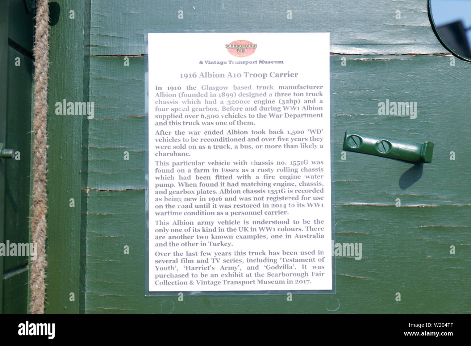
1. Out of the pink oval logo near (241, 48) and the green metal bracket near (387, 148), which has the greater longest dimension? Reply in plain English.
Going with the green metal bracket.
